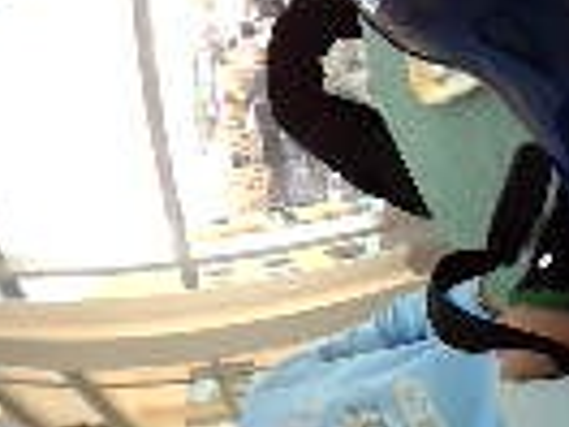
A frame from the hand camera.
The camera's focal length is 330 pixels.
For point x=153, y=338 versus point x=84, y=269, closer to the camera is point x=153, y=338.
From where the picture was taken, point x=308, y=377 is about 0.57 metres away.
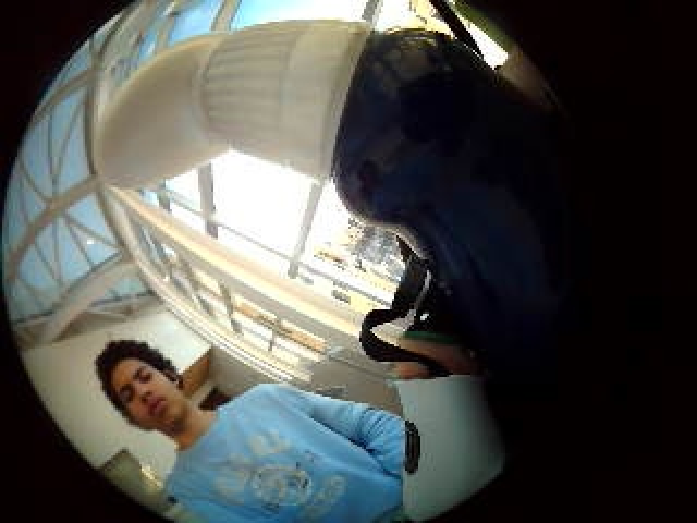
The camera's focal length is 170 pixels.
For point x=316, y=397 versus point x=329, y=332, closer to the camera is point x=316, y=397.
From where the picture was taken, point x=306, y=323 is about 1.24 metres away.
